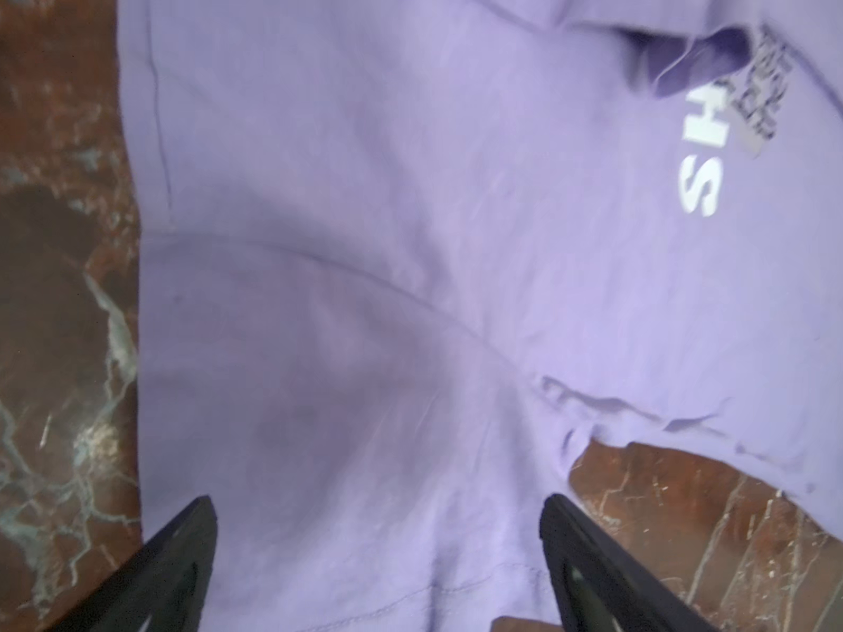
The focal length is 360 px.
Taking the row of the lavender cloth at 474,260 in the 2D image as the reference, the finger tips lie below it.
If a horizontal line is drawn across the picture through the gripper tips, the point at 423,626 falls below it.
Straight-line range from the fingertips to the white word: 225 millimeters.
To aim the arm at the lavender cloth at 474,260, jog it 37 millimeters right and 45 millimeters up.
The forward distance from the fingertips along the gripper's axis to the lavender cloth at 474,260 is 66 millimeters.
